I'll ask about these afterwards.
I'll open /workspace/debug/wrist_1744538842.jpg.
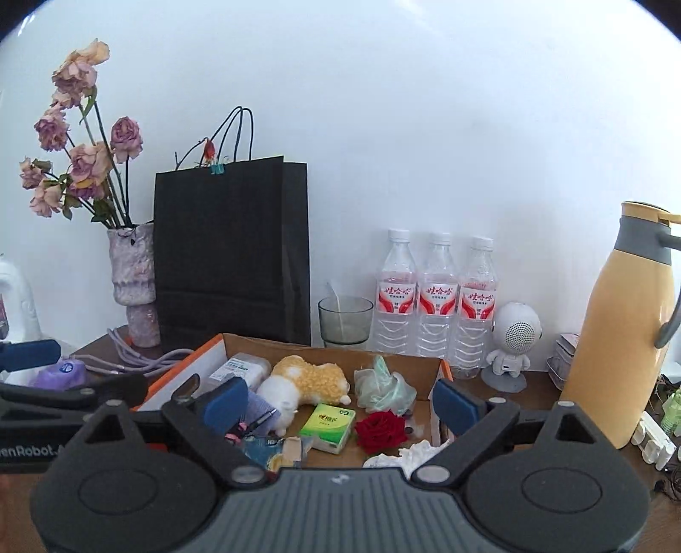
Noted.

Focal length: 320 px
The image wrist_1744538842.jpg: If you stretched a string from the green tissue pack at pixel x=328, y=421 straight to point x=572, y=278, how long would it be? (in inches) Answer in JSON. {"result_in": 18.0}
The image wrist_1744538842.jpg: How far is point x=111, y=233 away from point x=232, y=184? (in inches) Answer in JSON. {"result_in": 10.7}
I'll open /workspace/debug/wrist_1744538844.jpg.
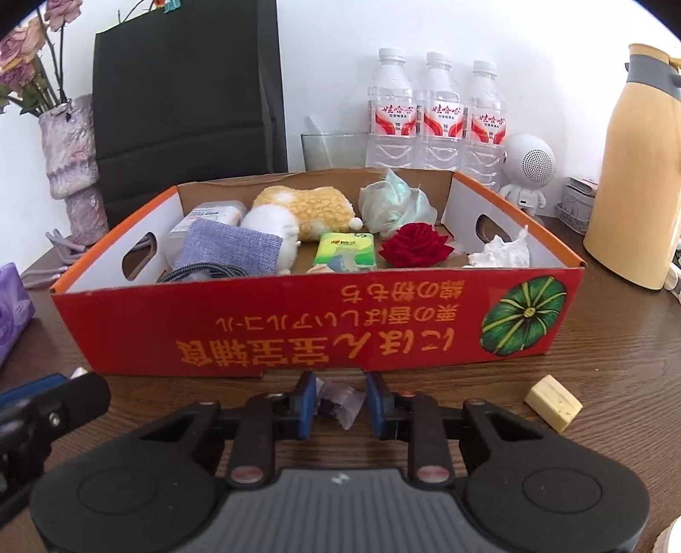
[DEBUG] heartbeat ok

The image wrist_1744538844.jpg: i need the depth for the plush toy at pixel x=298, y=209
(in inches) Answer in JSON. {"result_in": 11.1}
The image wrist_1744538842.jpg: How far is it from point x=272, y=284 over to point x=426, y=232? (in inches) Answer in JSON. {"result_in": 9.4}
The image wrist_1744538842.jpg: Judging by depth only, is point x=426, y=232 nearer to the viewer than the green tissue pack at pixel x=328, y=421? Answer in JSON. {"result": false}
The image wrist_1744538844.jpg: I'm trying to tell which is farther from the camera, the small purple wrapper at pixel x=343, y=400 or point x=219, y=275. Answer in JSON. {"result": "point x=219, y=275"}
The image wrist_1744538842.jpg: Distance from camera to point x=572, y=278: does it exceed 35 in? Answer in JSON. {"result": false}
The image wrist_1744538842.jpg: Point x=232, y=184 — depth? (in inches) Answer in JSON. {"result_in": 15.9}
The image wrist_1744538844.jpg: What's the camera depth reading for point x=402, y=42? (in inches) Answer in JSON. {"result_in": 12.1}
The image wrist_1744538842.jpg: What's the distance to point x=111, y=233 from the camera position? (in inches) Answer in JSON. {"result_in": 17.8}
